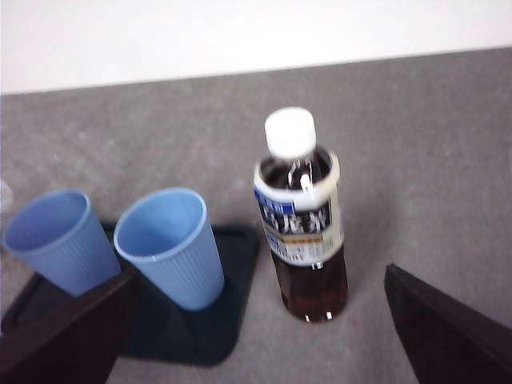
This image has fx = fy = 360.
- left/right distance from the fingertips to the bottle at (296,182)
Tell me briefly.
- Looks like 2 centimeters to the right.
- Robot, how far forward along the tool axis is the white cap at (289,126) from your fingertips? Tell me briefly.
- Around 11 centimeters forward.
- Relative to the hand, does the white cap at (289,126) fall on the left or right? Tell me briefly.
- Right for the white cap at (289,126).
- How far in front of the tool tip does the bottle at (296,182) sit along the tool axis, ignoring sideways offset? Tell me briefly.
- The bottle at (296,182): 10 centimeters.
